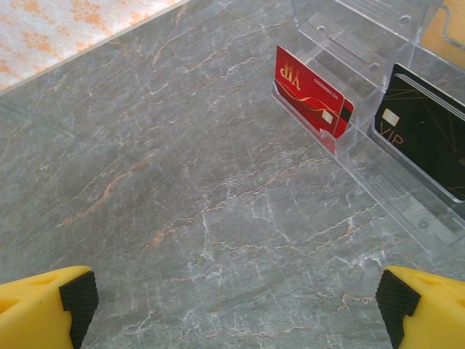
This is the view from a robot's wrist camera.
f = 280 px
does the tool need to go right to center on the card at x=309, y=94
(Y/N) Y.
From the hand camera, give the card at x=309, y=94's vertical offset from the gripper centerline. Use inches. Up by 1 inch.
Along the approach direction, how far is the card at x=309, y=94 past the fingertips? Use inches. About 7 inches.
